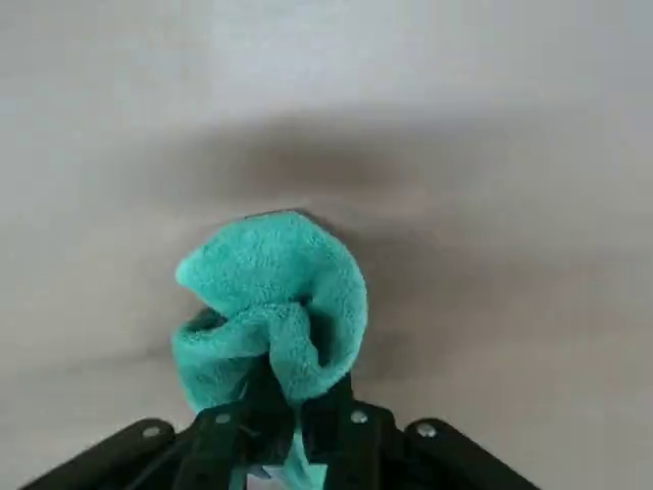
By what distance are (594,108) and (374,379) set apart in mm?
146

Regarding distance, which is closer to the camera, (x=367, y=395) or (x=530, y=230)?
(x=530, y=230)

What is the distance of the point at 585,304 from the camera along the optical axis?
0.177 m

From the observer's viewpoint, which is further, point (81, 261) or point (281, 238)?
point (81, 261)

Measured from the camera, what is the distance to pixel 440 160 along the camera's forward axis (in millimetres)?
153

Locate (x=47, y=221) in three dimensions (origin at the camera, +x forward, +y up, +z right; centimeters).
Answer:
(16.0, 1.2, -11.6)

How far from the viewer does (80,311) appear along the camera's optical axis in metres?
0.176

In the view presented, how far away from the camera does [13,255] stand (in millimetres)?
166

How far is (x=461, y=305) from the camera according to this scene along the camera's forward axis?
0.578ft

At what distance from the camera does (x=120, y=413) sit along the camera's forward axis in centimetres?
19.7

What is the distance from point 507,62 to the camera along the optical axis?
0.462ft

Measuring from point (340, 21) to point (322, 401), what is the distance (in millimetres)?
125

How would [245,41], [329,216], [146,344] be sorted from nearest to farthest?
[245,41] → [329,216] → [146,344]

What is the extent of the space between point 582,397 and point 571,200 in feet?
0.342

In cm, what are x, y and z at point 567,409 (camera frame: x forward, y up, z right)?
(19.8, -8.1, 12.1)

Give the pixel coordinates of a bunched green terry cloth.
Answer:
[270,307]

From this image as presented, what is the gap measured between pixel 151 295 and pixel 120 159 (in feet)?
0.194

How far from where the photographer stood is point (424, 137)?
0.150 meters
